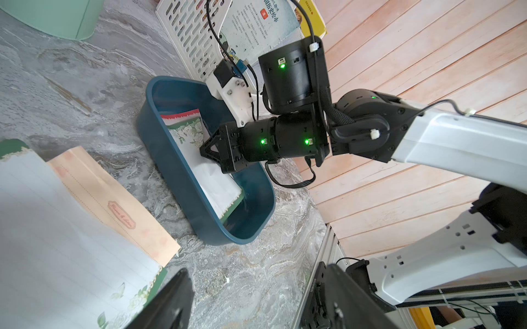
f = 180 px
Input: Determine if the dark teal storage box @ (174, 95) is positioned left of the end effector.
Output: Yes.
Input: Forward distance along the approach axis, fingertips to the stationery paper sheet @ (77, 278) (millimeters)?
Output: Around 30 mm to go.
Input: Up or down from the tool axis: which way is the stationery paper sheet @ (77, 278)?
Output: For pointing at the stationery paper sheet @ (77, 278), the required vertical shift in the gripper frame is down.
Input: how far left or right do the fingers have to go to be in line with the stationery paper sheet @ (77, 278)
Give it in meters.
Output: For the stationery paper sheet @ (77, 278): 0.143 m left.
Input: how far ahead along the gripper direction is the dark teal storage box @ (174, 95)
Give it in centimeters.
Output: Something like 23.9 cm.
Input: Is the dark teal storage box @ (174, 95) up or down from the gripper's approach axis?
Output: For pointing at the dark teal storage box @ (174, 95), the required vertical shift in the gripper's own frame is up.
